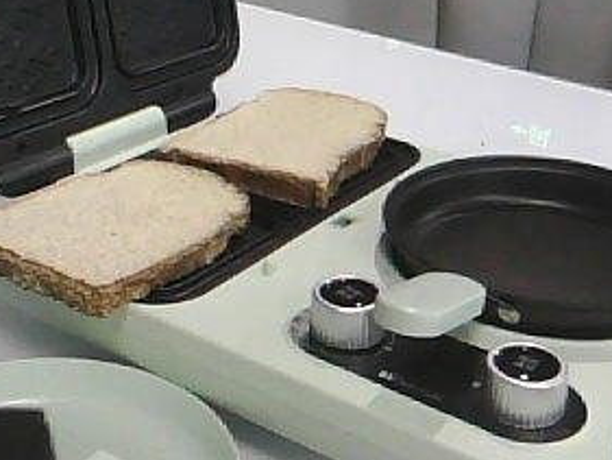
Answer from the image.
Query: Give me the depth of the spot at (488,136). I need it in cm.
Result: That's 85.2 centimetres.
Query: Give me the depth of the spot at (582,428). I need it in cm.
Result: That's 41.8 centimetres.
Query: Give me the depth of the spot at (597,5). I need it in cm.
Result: That's 141.3 centimetres.
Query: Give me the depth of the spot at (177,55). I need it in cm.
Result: That's 69.1 centimetres.
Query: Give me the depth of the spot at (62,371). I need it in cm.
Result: That's 50.8 centimetres.
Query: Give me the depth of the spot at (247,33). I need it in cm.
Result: That's 108.6 centimetres.
